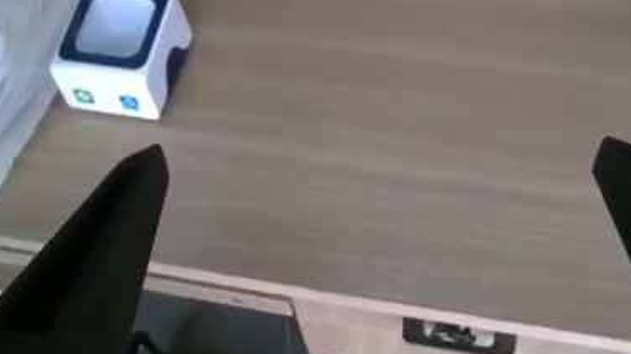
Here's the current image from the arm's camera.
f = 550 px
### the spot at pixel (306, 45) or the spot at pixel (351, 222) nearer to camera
The spot at pixel (351, 222).

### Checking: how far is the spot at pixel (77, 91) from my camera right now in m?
Roughly 0.498 m.

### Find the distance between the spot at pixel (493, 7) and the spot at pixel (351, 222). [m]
Roughly 0.291 m.

